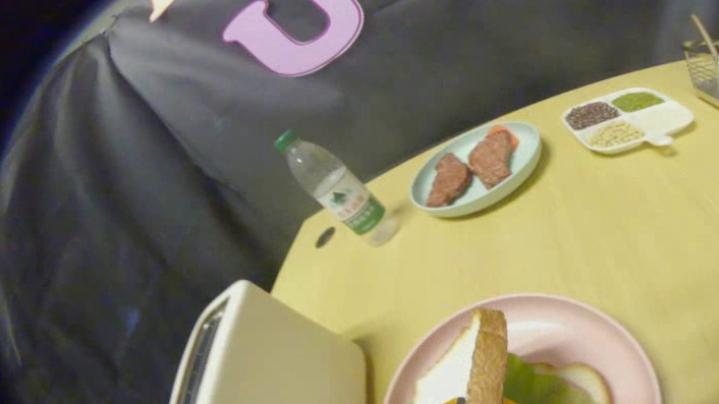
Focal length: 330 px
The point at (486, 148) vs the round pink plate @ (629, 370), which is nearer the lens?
the round pink plate @ (629, 370)
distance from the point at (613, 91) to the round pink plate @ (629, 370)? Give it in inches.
21.9 in
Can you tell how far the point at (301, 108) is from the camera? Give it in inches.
30.8 in
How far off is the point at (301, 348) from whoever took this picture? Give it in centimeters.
26.5 cm
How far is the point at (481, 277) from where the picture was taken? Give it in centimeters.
30.8 cm
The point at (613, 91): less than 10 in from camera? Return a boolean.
false
